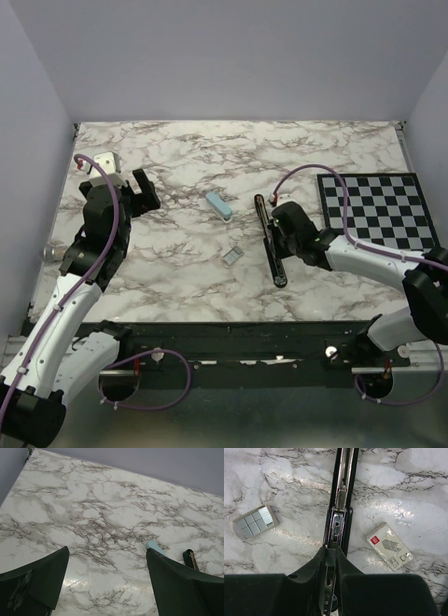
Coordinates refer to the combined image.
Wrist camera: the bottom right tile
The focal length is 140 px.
estimated width of the small tray near (x=238, y=531): 0.032 m.
the small tray near (x=238, y=531) longest dimension: 0.059 m.
measured distance the small tray near (x=238, y=531) to the staples near (x=253, y=522): 0.025 m.
